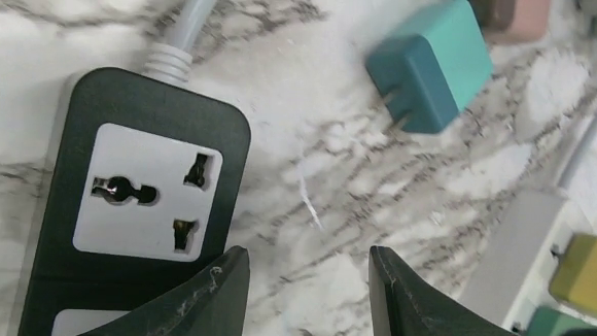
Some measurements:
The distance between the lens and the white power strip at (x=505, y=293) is 23.8 centimeters.
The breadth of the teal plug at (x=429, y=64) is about 5.1 centimeters.
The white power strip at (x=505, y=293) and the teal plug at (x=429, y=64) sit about 13.2 centimeters from each other.
